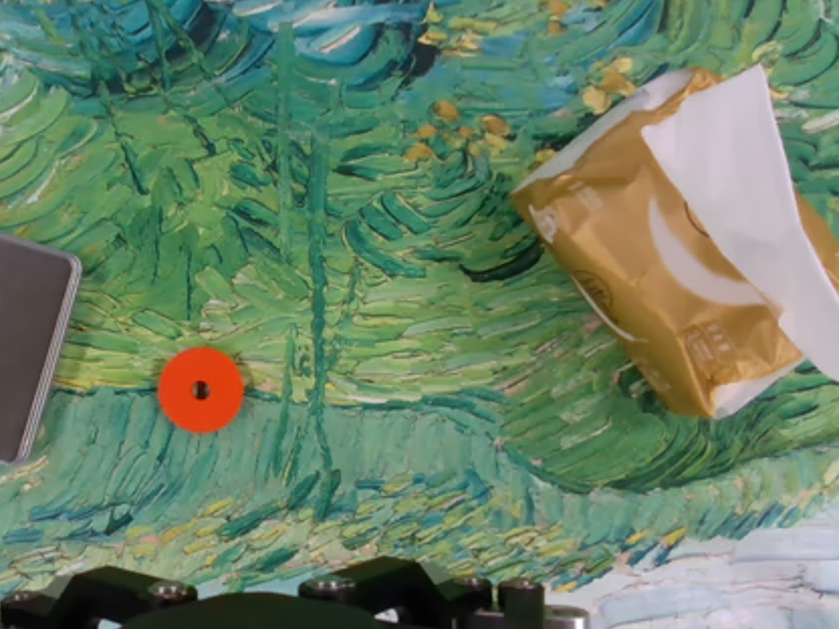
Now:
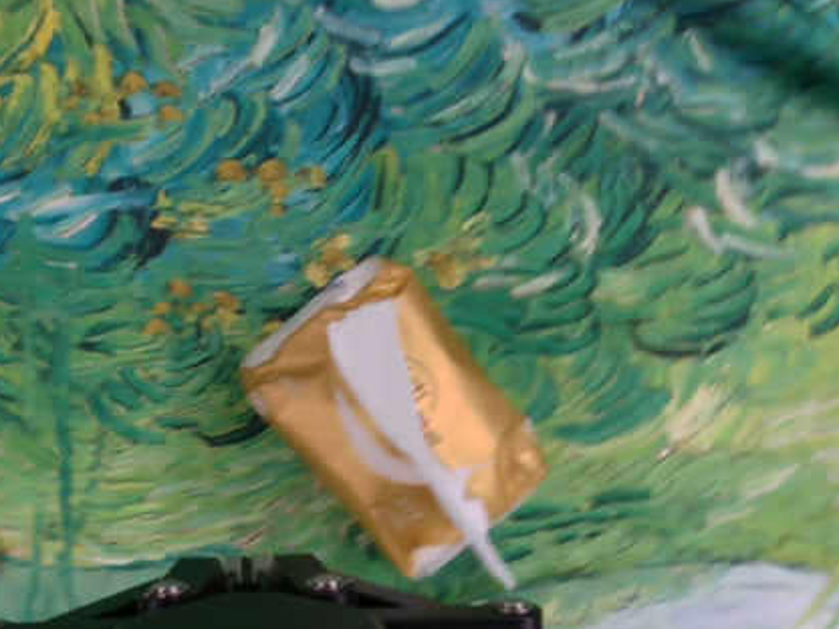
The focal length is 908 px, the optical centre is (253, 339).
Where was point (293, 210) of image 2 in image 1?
[571, 30]
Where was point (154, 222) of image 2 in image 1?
[421, 38]
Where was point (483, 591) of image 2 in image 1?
[761, 450]
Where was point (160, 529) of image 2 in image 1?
[417, 368]
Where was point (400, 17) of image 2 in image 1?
out of view
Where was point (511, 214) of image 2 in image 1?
[804, 44]
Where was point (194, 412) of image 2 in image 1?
[456, 244]
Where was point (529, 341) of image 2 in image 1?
[820, 181]
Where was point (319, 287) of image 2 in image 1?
[599, 112]
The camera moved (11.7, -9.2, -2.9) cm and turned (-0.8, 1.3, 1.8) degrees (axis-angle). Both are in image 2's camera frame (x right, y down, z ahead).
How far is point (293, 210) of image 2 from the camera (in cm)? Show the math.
In image 1: (571, 30)
Lens distortion: small
Without the rotation = (571, 30) rotated by (0.8, -1.3, -1.8) degrees = (540, 9)
Shift in x = 540 - 293 = 247 px
Pixels from centre = 540 - 253 = 287 px
Depth = (focal length * move right - pixels from centre * move ahead) / shift = (908 * 11.7 - 287 * (-2.9)) / 247 = (10623.6 - (-832.3)) / 247 = 11455.9 / 247 = 46.4 cm
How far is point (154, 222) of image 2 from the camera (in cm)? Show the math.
In image 1: (421, 38)
Lens distortion: small
Without the rotation = (421, 38) rotated by (0.8, -1.3, -1.8) degrees = (391, 20)
Shift in x = 391 - 154 = 237 px
Pixels from centre = 391 - 253 = 138 px
Depth = (focal length * move right - pixels from centre * move ahead) / shift = (908 * 11.7 - 138 * (-2.9)) / 237 = (10623.6 - (-400.2)) / 237 = 11023.8 / 237 = 46.5 cm
